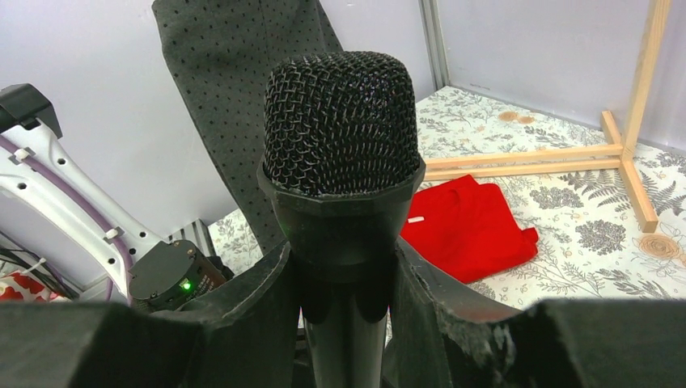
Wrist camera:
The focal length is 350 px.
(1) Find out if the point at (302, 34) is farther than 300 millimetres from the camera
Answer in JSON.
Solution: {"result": true}
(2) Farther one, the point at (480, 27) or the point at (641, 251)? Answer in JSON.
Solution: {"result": "point at (480, 27)"}
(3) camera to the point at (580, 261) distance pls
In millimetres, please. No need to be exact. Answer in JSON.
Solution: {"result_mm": 452}
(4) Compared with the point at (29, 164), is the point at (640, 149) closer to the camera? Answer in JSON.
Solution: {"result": false}
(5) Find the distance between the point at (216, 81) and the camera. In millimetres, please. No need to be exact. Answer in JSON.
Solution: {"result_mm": 460}
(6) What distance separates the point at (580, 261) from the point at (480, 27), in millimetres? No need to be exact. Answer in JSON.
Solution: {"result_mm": 543}
